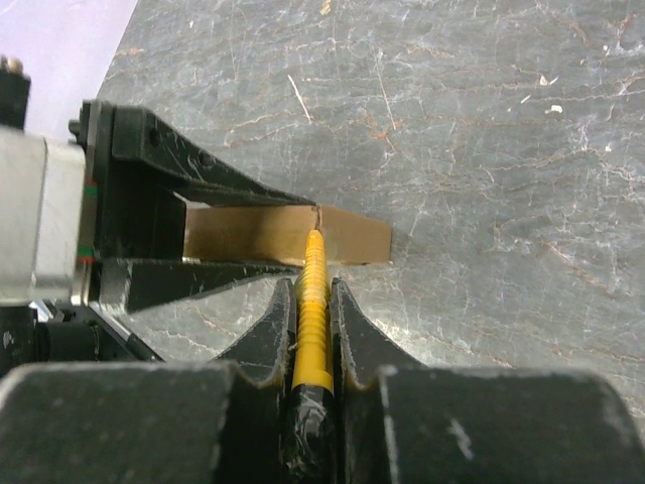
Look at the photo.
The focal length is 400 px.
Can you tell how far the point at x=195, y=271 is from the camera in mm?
roughly 180 mm
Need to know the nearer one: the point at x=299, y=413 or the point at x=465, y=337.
the point at x=299, y=413
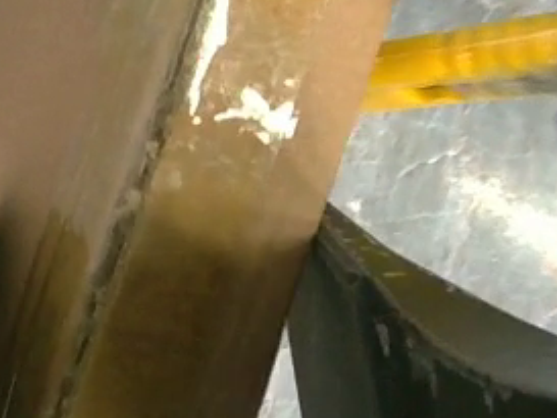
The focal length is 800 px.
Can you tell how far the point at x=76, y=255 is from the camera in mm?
roughly 110 mm
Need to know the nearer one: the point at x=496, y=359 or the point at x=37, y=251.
the point at x=496, y=359
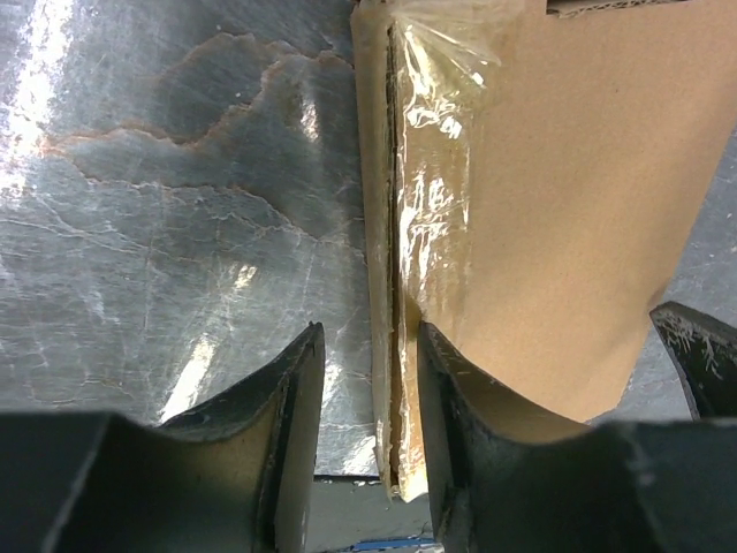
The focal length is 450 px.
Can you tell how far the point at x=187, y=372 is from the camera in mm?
roughly 169 mm
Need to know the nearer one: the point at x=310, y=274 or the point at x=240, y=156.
the point at x=240, y=156
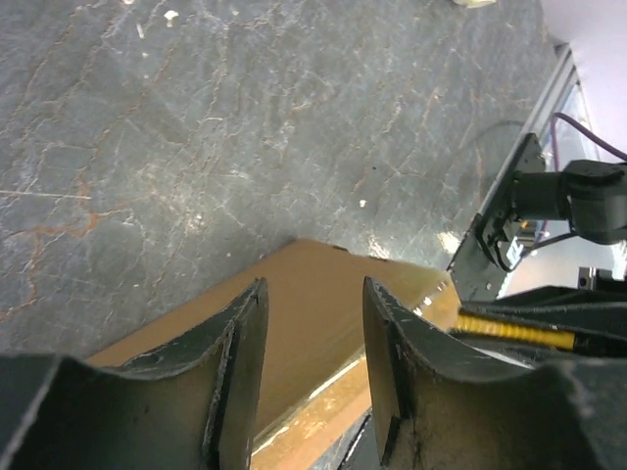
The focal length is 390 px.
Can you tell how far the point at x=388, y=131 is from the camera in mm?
roughly 364 mm
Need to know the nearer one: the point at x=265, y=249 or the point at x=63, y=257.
the point at x=63, y=257
